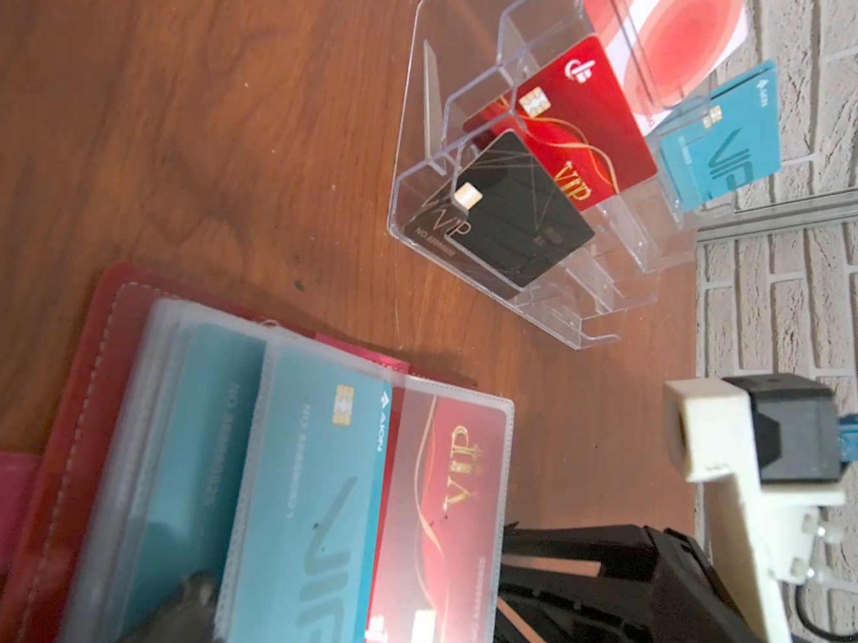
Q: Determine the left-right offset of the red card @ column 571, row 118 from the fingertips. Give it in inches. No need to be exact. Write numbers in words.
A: Two inches right
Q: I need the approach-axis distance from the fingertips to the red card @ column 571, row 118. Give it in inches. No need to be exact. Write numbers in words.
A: Five inches
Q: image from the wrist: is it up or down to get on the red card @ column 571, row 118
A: Up
